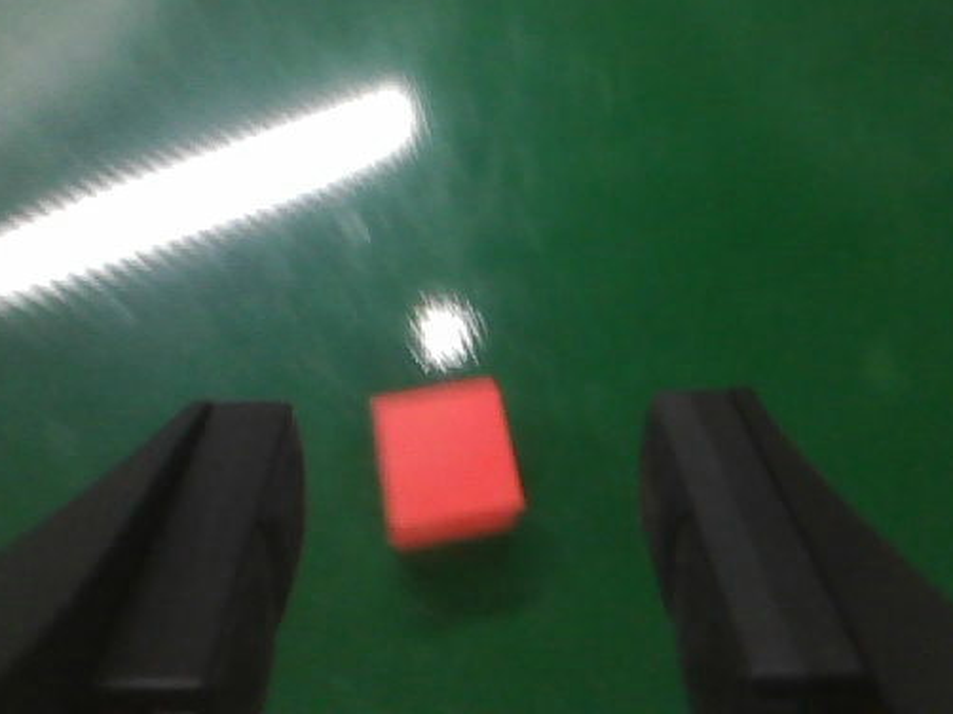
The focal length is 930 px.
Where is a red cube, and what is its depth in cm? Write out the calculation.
Location: (445, 452)
Edges: (433, 385), (460, 539)
Size in the image = √((460 - 433)² + (539 - 385)²) = 156 px
Actual size ≈ 4.2 cm
Depth = focal length × actual size / size in the image = 930 × 4.2 / 156 = 25.0 cm
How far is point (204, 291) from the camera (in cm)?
31.5
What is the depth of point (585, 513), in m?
0.289
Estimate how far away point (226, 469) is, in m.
0.099
